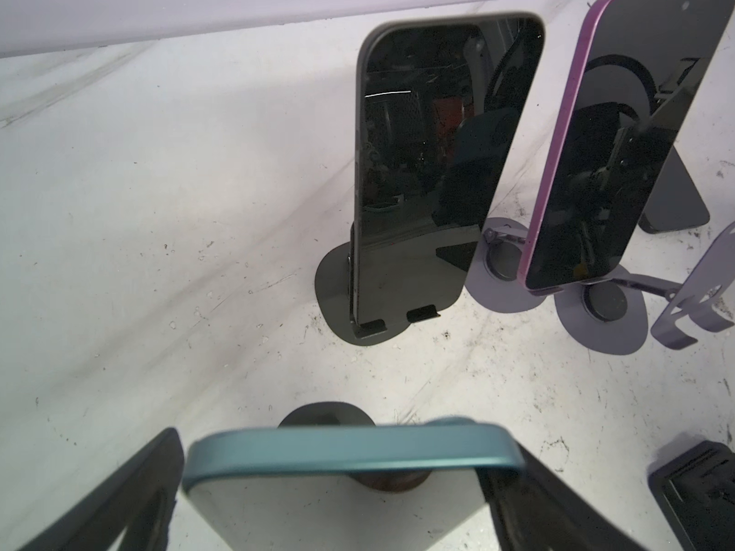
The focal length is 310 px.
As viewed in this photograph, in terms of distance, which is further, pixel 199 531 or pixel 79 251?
pixel 79 251

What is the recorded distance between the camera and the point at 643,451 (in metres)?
0.259

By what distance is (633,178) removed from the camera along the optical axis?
193 millimetres

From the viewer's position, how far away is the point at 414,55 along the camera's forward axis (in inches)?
4.17

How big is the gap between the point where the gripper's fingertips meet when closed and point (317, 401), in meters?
0.139

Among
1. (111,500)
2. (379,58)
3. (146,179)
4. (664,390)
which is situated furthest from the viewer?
(664,390)

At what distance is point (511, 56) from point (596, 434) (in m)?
0.262

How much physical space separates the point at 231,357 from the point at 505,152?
0.210 metres

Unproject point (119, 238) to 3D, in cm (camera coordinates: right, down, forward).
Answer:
(-20.2, -2.9, 23.3)

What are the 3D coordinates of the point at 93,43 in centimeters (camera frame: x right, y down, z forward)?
(-28.0, -22.3, 28.7)

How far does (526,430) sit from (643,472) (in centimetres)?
9.0

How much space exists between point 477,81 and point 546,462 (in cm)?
24.8

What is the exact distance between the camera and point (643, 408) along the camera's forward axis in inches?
10.63

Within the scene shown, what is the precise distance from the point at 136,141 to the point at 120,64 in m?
0.090

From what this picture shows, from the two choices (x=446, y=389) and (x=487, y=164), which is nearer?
(x=487, y=164)

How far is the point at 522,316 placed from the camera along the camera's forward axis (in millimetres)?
276

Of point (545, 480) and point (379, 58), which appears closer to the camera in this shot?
point (545, 480)

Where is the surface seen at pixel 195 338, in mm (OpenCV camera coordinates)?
(-130, 44, 222)

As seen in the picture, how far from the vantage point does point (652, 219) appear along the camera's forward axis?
1.056 ft

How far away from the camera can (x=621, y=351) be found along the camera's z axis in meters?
0.281

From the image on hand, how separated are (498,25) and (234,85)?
0.274 meters

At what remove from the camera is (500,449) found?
64 millimetres

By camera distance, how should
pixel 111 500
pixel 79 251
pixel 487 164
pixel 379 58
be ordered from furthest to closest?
pixel 79 251
pixel 487 164
pixel 379 58
pixel 111 500

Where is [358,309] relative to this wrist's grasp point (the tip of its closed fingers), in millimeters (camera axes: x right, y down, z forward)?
(4, -31, 88)

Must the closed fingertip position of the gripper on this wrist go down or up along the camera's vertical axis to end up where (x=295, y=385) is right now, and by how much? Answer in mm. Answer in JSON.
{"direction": "down", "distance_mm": 26}

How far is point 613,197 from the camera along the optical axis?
0.197 m

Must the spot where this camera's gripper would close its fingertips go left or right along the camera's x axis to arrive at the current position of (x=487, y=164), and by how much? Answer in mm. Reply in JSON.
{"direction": "right", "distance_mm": 64}
